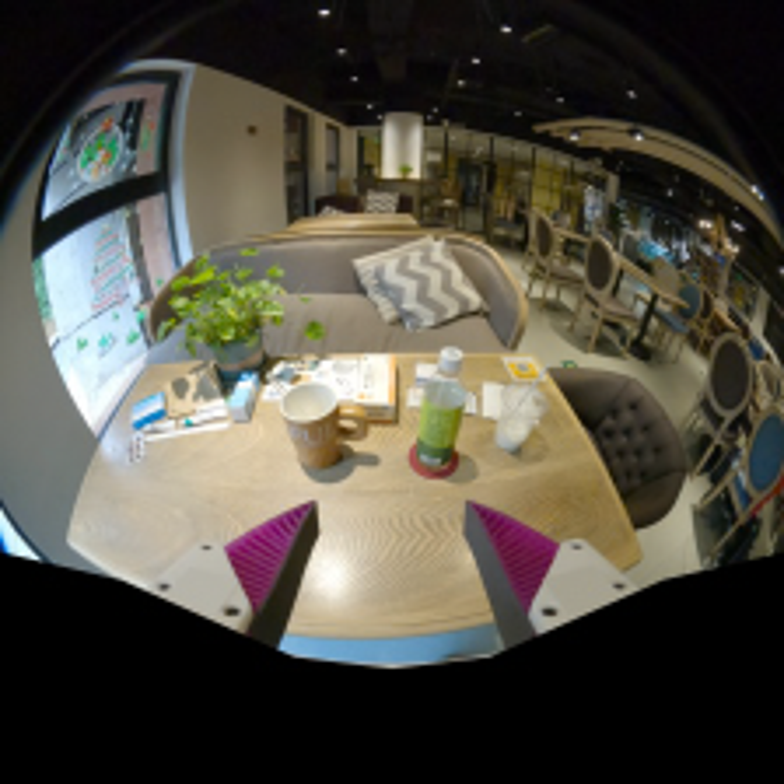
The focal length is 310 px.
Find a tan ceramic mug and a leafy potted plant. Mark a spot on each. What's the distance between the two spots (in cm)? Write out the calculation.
Tan ceramic mug: pixel (323, 432), depth: about 43.6 cm
Leafy potted plant: pixel (225, 313), depth: about 54.1 cm
Gap across the image: about 32.4 cm
Depth gap = 54.1 - 43.6 = 10.5 cm
Straight-line distance = sqrt(gap across the image^2 + depth gap^2) = sqrt(32.4^2 + 10.5^2) = 34.1 cm
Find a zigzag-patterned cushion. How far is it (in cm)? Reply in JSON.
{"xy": [428, 288], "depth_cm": 130.1}
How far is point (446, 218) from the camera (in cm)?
472.0
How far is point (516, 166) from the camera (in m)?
4.625
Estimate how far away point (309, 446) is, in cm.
44.8
